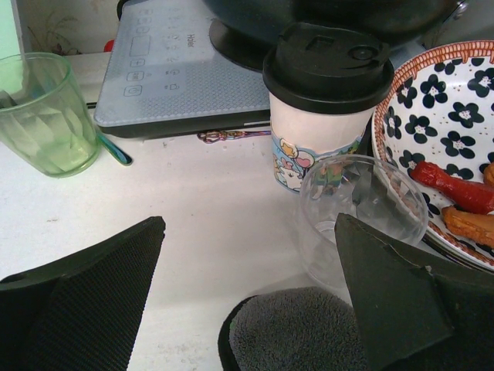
Q1. State whether the flowered plate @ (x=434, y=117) appears left or right of the gripper. Answer in a sentence.
A1. Aligning the TCP with the flowered plate requires a shift to the right.

Q2. Robot, how far forward along the gripper's axis is the flowered plate from your fingertips (mm)? Answer in a sentence.
A2. The approach-axis offset between the TCP and the flowered plate is 140 mm.

Q3. Looking at the image, how far left or right of the fingertips is the cup @ (x=47, y=127) (mm)? Answer in a sentence.
A3. For the fingers to line up with the cup @ (x=47, y=127), the hand should shift 159 mm to the left.

Q4. How far from the camera would you say the cup @ (x=47, y=127) is (mm)? Tell me briefly.
A4. The depth of the cup @ (x=47, y=127) is 244 mm.

